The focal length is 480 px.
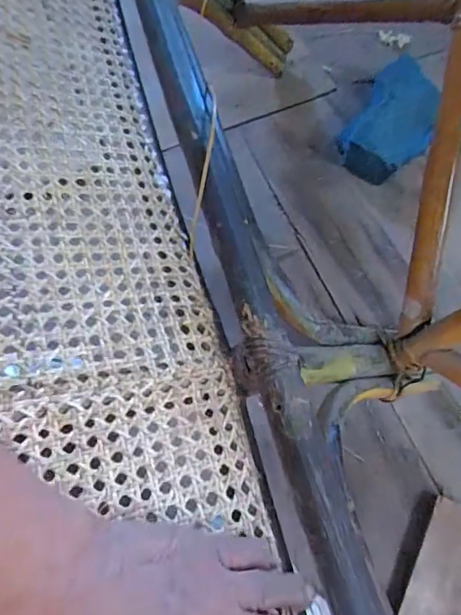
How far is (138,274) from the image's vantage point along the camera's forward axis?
1.119 feet

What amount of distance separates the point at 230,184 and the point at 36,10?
225 millimetres

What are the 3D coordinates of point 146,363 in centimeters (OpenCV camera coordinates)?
(-5.5, 3.6, 31.2)

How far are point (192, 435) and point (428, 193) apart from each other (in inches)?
13.33

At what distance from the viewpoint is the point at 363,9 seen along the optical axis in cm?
50.5

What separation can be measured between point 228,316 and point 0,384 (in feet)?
0.51

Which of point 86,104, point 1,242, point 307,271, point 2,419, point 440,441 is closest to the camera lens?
point 2,419

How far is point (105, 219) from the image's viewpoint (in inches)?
13.76

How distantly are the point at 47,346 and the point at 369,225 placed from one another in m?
0.52

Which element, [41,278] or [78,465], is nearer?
[78,465]

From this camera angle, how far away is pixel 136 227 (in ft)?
1.18

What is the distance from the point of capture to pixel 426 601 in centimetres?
51.2

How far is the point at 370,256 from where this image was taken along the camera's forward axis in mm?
672

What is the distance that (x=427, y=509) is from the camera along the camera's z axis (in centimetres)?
55.7

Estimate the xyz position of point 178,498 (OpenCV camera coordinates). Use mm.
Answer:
(-31, 114, 284)

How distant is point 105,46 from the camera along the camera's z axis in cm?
42.5

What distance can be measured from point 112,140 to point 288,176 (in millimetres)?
407

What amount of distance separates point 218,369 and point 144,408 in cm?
6.0

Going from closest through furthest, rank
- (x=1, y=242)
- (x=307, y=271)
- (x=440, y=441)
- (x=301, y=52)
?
(x=1, y=242) < (x=440, y=441) < (x=307, y=271) < (x=301, y=52)

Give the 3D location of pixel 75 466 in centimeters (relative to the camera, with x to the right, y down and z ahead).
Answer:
(-8.8, 9.0, 26.9)

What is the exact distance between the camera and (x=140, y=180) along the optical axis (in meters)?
0.38

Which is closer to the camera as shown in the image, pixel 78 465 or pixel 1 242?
pixel 78 465
